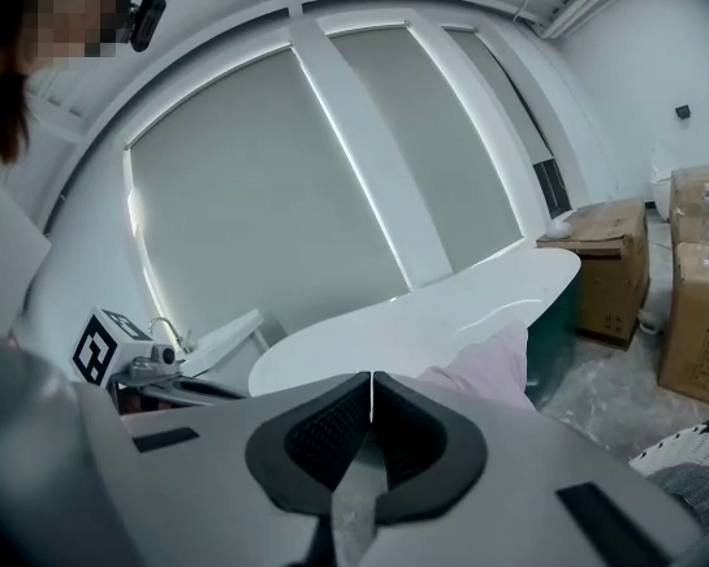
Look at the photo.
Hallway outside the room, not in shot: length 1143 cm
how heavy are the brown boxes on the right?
I can't tell their weight from a photo.
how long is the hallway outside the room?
The hallway is 1143 cm long, according to the note.
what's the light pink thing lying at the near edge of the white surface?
It looks like a piece of soft pink fabric.
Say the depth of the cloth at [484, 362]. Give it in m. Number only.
0.297
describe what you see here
A fisheye view over a gripper's dark jaws shows a white room with a rounded white tabletop, some fabric, covered windows, brown boxes and a cube with a black-and-white marker.
